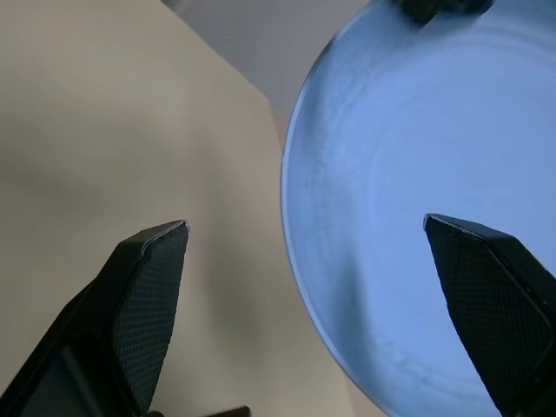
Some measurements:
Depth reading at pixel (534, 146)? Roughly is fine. 150 millimeters
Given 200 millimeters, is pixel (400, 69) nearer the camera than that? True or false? true
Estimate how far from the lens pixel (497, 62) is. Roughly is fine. 162 millimeters
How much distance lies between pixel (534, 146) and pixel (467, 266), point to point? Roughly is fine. 105 millimeters
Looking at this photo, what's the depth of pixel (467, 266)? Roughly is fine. 82 millimeters
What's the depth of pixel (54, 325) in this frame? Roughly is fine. 59 millimeters
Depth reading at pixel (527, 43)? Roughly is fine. 162 millimeters
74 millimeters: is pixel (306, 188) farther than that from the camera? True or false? true
